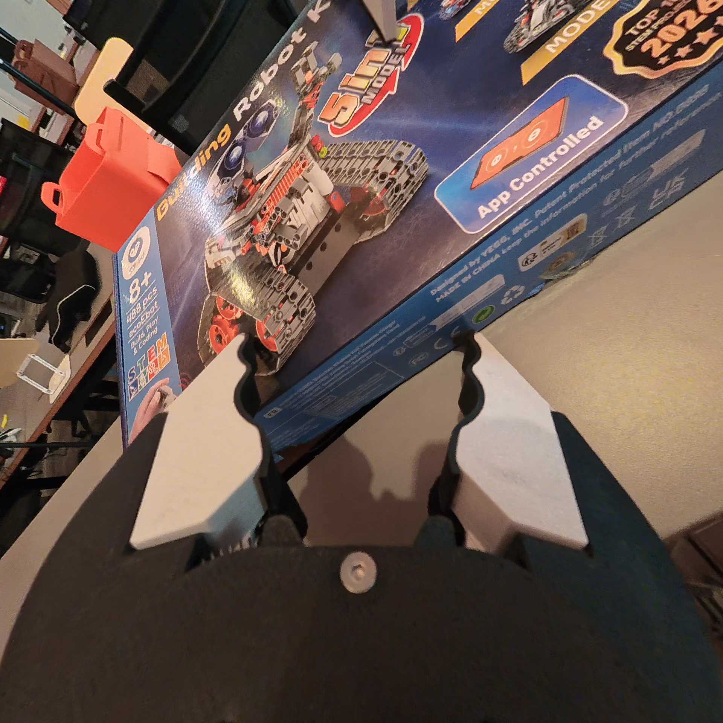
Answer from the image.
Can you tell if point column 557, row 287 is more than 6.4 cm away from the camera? yes
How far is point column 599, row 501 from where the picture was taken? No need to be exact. roughly 6 cm
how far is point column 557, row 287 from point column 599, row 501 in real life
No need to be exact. roughly 11 cm
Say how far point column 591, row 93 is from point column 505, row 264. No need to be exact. roughly 5 cm
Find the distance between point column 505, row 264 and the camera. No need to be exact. roughly 12 cm
